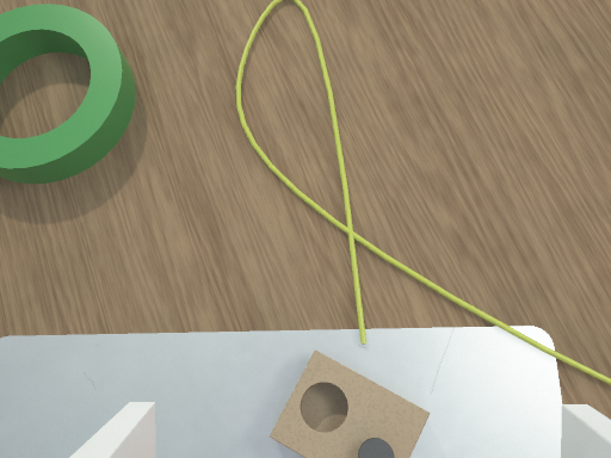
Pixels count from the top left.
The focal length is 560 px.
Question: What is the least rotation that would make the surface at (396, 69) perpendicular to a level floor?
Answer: 90 deg

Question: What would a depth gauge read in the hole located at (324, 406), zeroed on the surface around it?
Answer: 1.3 cm

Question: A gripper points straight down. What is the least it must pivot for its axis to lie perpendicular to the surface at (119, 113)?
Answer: 90 deg

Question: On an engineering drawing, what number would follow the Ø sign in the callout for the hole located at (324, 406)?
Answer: 2.4 cm

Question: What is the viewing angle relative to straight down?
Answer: 18 deg

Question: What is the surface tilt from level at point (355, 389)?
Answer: 0 deg

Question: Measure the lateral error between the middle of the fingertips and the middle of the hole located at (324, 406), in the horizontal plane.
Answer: 1.5 cm

